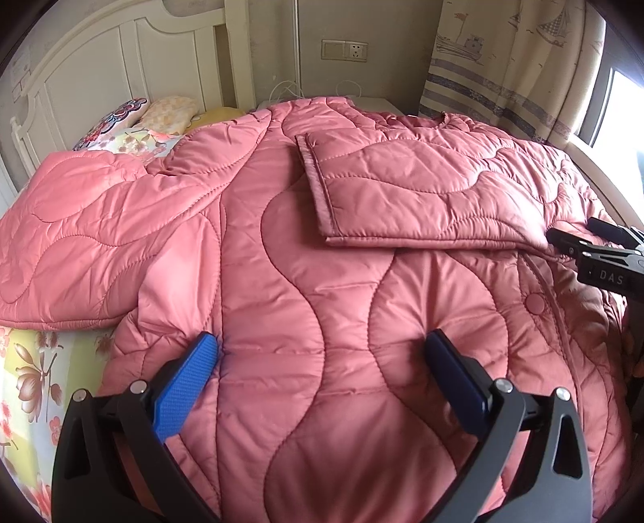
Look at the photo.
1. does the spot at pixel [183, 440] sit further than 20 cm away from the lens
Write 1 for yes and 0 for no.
0
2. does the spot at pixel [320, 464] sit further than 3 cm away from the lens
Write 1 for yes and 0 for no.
1
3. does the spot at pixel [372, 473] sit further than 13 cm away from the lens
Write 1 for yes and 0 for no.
0
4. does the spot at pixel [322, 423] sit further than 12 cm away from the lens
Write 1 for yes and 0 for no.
0
